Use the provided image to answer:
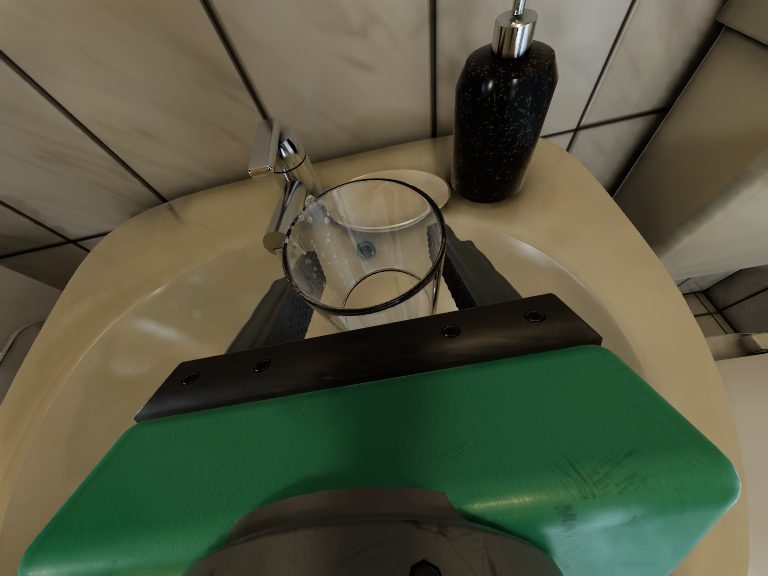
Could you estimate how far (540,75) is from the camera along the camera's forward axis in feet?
0.640

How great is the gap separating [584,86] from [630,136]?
0.136 metres

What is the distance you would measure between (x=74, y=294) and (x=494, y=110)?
1.618ft

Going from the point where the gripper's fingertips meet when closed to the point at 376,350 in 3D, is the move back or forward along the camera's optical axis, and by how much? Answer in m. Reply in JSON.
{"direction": "back", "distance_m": 0.116}

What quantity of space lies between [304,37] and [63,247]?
528mm

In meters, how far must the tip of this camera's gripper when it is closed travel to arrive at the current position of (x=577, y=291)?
0.186

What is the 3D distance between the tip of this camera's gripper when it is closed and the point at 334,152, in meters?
0.252

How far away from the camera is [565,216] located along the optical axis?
0.874ft

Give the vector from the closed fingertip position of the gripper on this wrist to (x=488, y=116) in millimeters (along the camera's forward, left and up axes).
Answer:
(30, -88, 112)

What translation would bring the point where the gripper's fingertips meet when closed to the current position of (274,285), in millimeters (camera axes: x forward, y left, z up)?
(-40, 51, -21)

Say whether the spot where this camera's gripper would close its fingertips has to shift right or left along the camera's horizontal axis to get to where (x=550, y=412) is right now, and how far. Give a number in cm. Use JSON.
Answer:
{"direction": "right", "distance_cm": 3.4}

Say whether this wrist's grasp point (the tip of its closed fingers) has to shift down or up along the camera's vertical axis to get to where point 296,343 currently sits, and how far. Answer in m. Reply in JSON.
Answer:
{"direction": "down", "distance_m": 0.038}

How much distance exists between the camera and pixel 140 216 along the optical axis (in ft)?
1.260

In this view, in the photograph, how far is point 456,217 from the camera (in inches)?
11.46

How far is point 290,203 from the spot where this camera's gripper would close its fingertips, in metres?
0.125

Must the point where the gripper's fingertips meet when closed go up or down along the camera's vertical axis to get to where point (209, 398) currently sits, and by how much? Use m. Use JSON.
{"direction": "down", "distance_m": 0.049}

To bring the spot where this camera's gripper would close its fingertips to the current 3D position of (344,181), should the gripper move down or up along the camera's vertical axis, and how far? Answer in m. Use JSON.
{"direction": "up", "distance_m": 0.113}

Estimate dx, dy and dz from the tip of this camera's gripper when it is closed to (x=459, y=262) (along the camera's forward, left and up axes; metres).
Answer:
(-0.061, -0.040, -0.011)

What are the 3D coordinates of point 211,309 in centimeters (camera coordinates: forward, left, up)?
(35.0, 22.1, -2.8)

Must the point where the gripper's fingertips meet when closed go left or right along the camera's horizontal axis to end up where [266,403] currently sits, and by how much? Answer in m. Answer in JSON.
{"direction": "left", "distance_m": 0.020}
